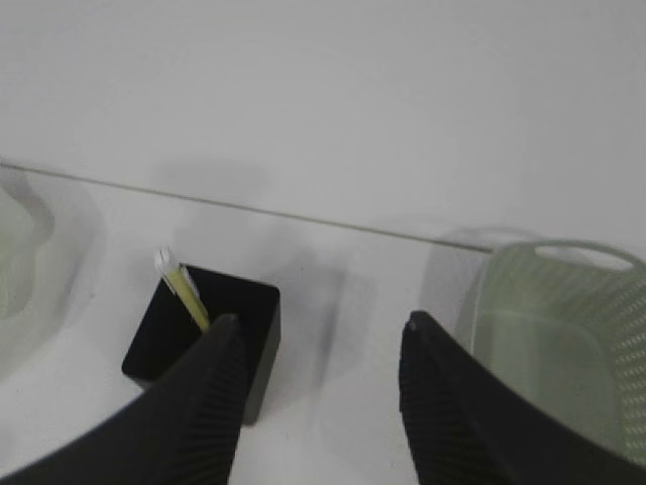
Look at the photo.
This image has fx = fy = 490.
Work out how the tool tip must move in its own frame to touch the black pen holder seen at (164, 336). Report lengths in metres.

0.096 metres left / 0.122 metres down / 0.158 metres forward.

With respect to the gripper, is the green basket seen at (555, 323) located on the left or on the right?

Right.

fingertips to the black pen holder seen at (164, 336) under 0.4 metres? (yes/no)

Yes.

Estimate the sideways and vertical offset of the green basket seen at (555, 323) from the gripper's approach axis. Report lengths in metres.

0.201 metres right / 0.177 metres down.

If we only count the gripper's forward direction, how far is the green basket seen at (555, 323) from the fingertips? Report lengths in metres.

0.241 metres.

